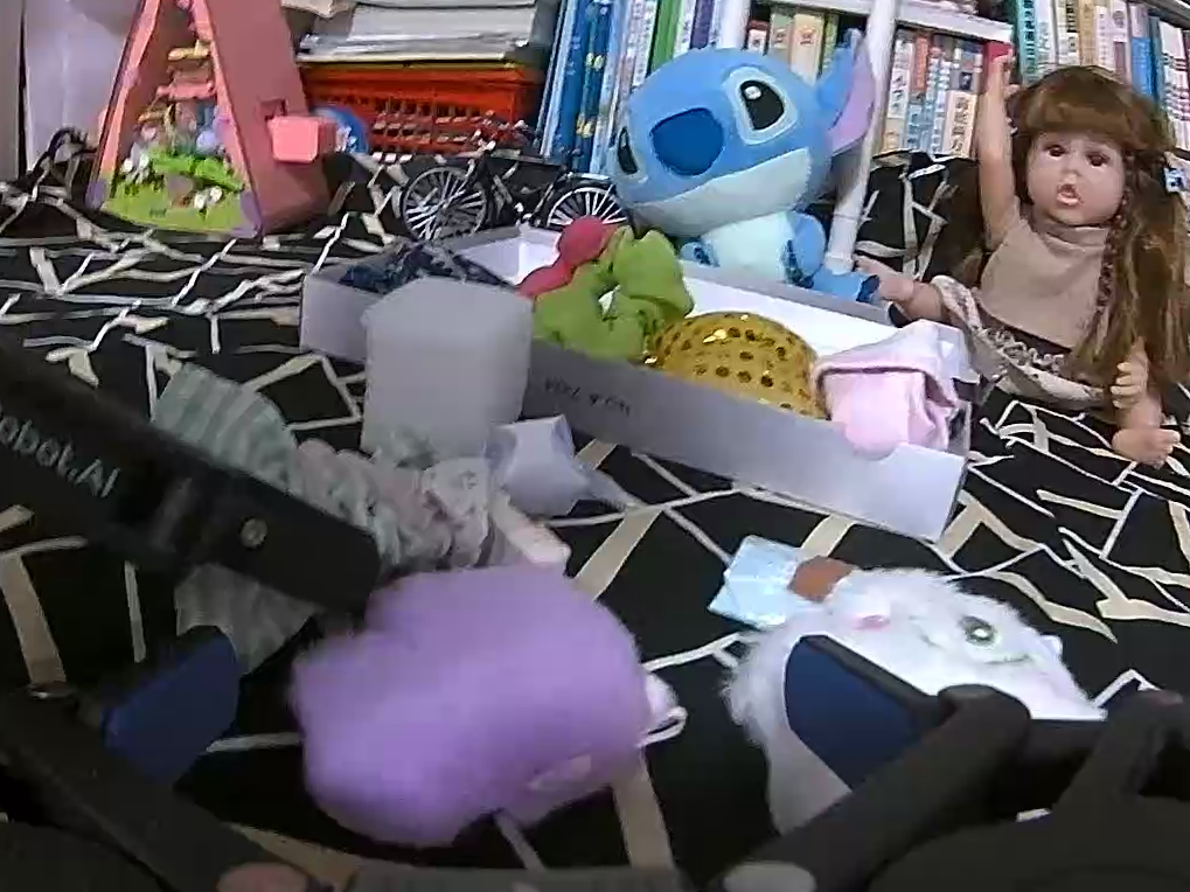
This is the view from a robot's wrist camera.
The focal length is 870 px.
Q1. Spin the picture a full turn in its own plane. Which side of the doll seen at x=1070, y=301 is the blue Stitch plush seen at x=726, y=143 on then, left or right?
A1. left

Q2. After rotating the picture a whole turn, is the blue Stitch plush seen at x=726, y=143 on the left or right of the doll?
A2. left

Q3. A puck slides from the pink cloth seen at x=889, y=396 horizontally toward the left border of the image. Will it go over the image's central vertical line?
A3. yes

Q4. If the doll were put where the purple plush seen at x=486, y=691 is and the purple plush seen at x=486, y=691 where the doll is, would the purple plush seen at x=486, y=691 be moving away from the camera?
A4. yes

